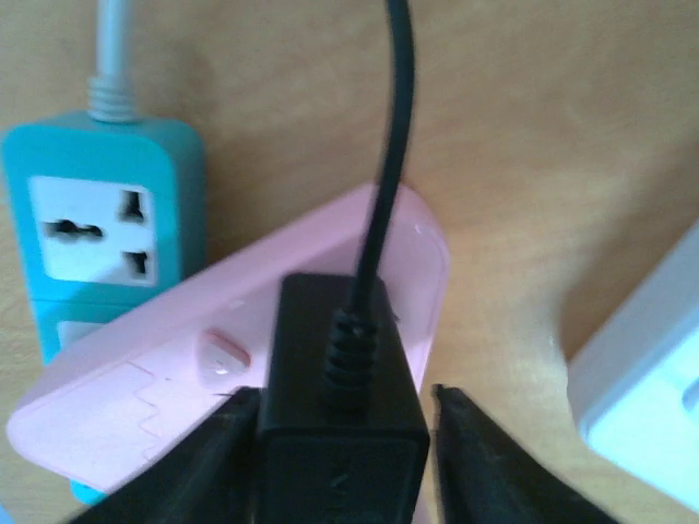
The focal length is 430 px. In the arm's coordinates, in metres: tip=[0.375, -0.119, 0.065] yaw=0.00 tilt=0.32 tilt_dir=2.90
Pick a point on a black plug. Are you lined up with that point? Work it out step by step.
Black plug: at (333, 466)
Spot straight below the gripper: (400, 302)
Offset right in the picture ≈ 0.008 m (measured in the arm's xy plane; from this camera angle, the point appears left of the landing spot)
Offset up in the picture ≈ 0.016 m (measured in the arm's xy plane; from this camera angle, the point appears below the landing spot)
Picture right, in the arm's axes = (cos(yaw), sin(yaw)) = (cos(0.00), sin(0.00)) = (1.000, 0.000)
Picture up, in the arm's axes = (-sin(yaw), cos(yaw)) = (0.000, 1.000)
Move = offset right · picture right + offset up · picture up = 0.008 · (1.000, 0.000) + 0.016 · (0.000, 1.000) = (0.008, 0.016) m
New position = tip + move = (0.375, -0.119) + (0.008, 0.016) = (0.383, -0.103) m
Length of the move = √(0.008² + 0.016²) = 0.018 m
Lined up (within 0.02 m)? 0.018 < 0.02, so yes
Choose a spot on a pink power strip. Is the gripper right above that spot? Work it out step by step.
Pink power strip: at (122, 395)
Spot straight below the gripper: (400, 302)
Offset right in the picture ≈ -0.064 m
Offset up in the picture ≈ -0.011 m
Picture right, in the arm's axes = (cos(yaw), sin(yaw)) = (cos(0.00), sin(0.00)) = (1.000, 0.000)
Picture up, in the arm's axes = (-sin(yaw), cos(yaw)) = (0.000, 1.000)
Move = offset right · picture right + offset up · picture up = -0.064 · (1.000, 0.000) + (-0.011) · (0.000, 1.000) = (-0.064, -0.011) m
New position = tip + move = (0.375, -0.119) + (-0.064, -0.011) = (0.311, -0.130) m
Length of the move = √((-0.064)² + (-0.011)²) = 0.065 m
Lined up (within 0.02 m)? 0.065 ≥ 0.02, so no
